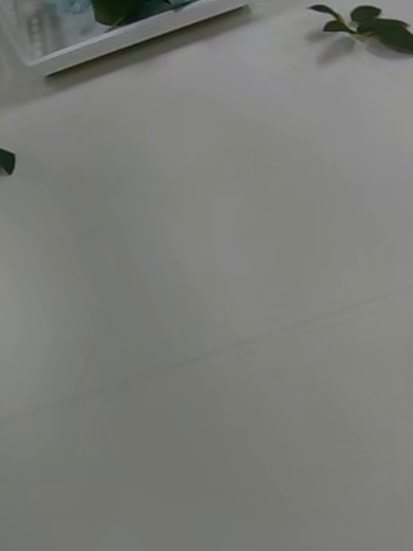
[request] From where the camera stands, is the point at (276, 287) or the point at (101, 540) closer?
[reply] the point at (101, 540)
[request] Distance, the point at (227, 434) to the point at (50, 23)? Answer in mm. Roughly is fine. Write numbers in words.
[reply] seven hundred forty-two millimetres
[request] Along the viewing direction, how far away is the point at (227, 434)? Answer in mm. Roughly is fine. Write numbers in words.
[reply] four hundred thirty-seven millimetres
